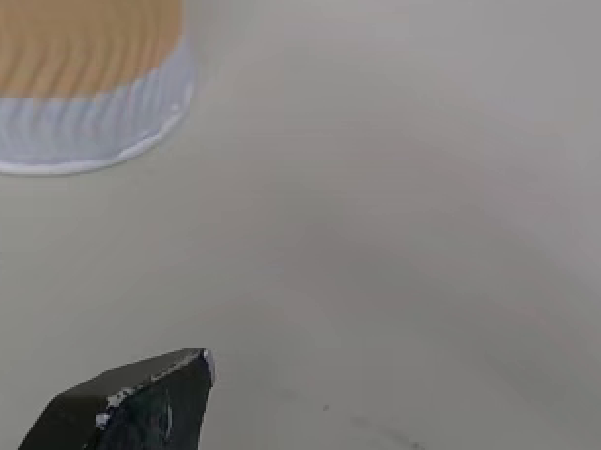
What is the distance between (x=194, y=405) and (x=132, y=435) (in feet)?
0.067

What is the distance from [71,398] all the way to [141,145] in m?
0.114

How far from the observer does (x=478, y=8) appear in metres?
0.243

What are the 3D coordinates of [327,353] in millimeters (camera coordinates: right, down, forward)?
(6, 26, 157)

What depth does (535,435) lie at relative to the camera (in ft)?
0.486

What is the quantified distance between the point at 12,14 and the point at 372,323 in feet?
0.293

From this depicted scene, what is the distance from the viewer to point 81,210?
6.82 inches

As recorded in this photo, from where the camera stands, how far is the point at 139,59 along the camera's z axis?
0.579ft

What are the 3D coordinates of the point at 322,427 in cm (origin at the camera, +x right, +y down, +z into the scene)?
(0.4, 3.8, 14.5)

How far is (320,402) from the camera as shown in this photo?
149 mm

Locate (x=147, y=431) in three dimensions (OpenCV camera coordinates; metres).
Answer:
(-0.016, 0.022, 0.082)

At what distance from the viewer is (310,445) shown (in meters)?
0.142

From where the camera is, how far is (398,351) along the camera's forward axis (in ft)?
0.523

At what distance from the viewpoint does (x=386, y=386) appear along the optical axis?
0.153 m

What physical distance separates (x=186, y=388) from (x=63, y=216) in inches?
3.41

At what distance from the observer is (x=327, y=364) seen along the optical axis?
15.5 centimetres
